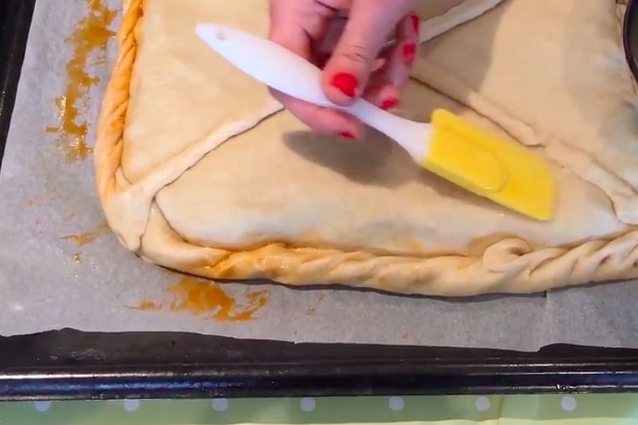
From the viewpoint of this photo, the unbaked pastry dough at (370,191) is 715 mm away.
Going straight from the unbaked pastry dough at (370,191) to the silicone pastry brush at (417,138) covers 53 mm.
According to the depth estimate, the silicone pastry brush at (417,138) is 680 mm from the camera.
